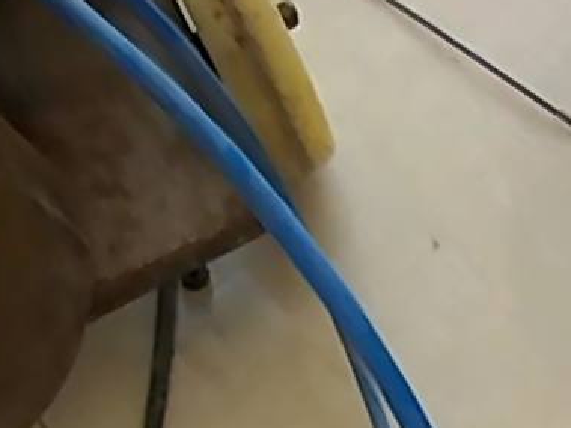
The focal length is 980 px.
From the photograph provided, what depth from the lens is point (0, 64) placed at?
60.6 cm

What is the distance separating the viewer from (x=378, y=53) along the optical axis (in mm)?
704

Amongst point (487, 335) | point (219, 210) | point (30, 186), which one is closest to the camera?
point (30, 186)

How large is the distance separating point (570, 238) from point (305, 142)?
0.698ft

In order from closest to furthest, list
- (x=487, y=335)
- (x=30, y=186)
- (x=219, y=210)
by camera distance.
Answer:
(x=30, y=186), (x=219, y=210), (x=487, y=335)

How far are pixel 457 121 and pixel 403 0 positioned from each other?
4.61 inches

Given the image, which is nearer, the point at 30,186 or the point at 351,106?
the point at 30,186

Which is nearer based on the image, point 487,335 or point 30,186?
point 30,186

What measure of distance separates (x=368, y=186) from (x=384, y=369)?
34.7 cm

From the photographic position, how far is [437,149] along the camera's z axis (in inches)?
26.63

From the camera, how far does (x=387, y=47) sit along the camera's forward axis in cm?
70.7

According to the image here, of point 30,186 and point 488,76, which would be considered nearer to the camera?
point 30,186

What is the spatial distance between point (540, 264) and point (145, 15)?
13.13 inches

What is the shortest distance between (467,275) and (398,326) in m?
0.059

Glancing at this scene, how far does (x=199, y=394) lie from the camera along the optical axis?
2.150ft

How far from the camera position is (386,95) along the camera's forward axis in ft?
2.264

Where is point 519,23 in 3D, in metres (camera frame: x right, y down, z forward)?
(0.173, -0.142, 0.717)

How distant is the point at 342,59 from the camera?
703 millimetres

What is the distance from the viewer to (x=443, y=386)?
24.97 inches

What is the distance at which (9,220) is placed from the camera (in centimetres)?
46.4

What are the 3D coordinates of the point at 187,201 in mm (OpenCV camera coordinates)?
(-54, -7, 562)

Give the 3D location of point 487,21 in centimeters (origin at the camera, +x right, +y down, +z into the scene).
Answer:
(15.0, -14.3, 72.2)

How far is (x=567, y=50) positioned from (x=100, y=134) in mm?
337
